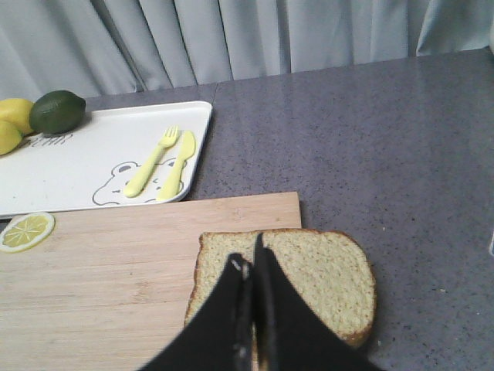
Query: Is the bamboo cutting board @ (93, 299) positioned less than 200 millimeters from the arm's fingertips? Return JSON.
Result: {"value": false}
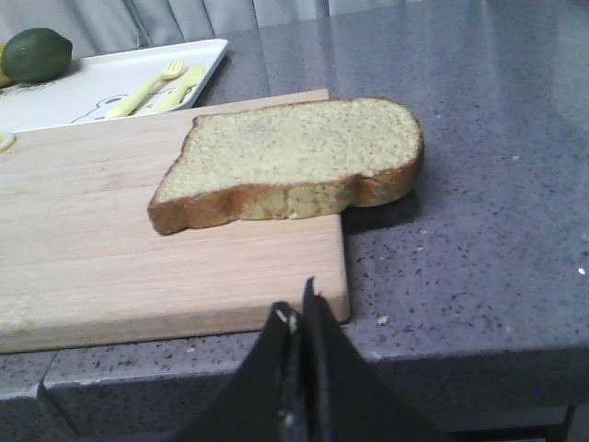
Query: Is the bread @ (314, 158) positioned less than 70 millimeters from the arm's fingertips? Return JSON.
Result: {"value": false}
